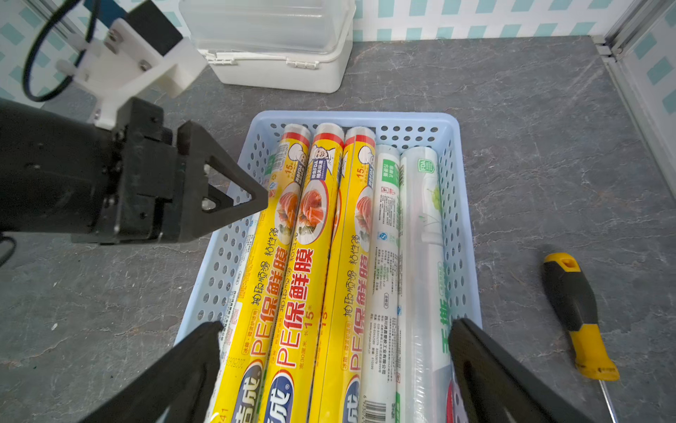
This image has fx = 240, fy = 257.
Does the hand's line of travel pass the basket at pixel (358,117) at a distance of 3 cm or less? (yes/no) No
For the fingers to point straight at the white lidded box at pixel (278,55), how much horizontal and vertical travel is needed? Left: 9.4 cm and up: 12.1 cm
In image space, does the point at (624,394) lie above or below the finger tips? Below
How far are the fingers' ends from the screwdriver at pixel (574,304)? 27.8 cm
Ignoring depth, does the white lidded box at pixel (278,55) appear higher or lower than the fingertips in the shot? Higher
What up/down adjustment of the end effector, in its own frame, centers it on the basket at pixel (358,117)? Up: 4.8 cm
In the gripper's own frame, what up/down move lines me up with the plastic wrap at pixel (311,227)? Down: 3.8 cm
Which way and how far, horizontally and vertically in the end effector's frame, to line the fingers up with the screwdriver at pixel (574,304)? Right: 23.7 cm and down: 9.7 cm
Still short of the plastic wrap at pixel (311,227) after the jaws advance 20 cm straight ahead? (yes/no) No
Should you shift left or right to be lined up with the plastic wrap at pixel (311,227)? Left
